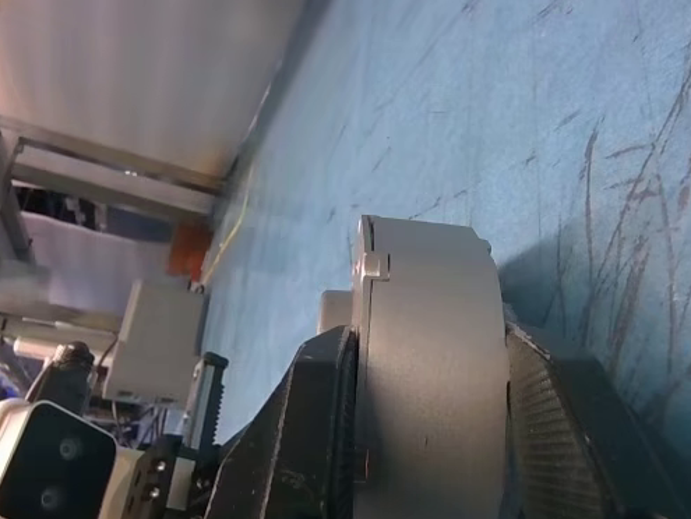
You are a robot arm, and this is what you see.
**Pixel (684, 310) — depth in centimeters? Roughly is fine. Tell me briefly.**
Approximately 10 centimeters.

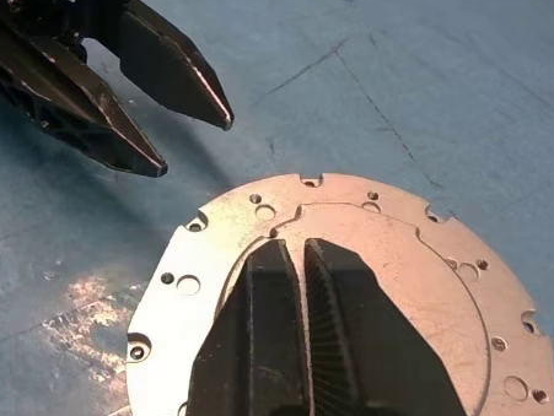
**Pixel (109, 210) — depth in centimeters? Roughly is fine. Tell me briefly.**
Approximately 17 centimeters.

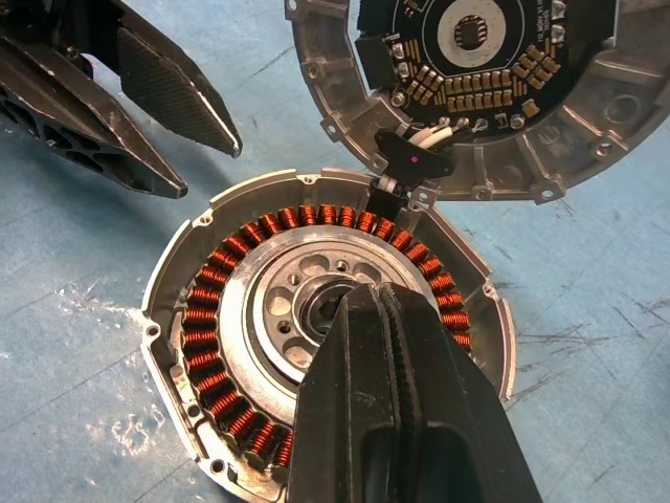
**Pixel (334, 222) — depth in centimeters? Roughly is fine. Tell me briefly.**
Approximately 13 centimeters.

